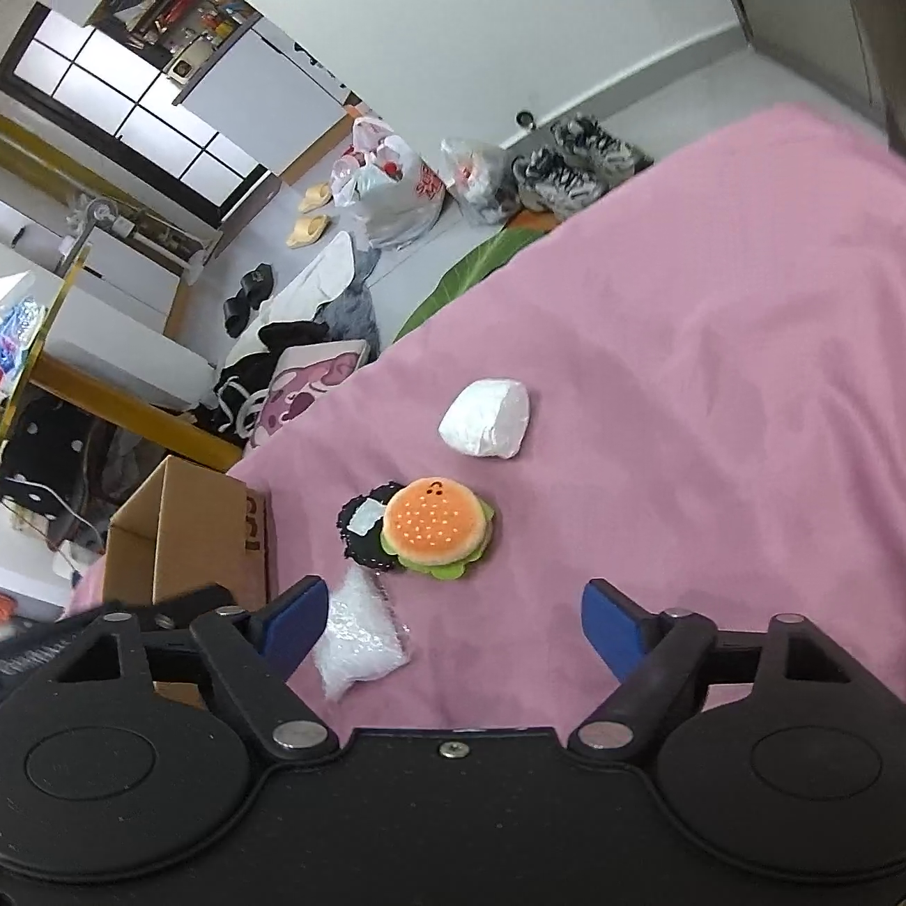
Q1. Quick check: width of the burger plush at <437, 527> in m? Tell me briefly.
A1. Best guess: 0.060m.

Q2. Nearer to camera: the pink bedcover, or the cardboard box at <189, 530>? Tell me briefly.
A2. Should be the pink bedcover.

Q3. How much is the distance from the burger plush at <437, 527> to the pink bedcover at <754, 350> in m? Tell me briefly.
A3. About 0.178m apart.

